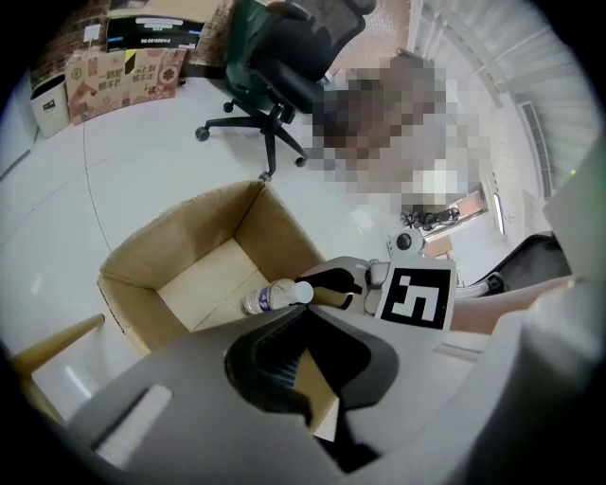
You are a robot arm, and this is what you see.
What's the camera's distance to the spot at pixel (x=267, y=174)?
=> 0.958 m
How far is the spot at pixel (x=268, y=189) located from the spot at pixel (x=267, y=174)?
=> 0.757 m
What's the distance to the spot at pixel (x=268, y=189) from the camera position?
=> 0.312 m
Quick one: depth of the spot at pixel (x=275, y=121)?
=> 0.857 m
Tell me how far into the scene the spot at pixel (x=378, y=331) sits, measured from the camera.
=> 0.068 m
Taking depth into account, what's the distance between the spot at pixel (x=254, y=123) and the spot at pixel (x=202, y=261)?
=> 1.026 m
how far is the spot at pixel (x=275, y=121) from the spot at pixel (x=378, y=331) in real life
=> 1.229 m
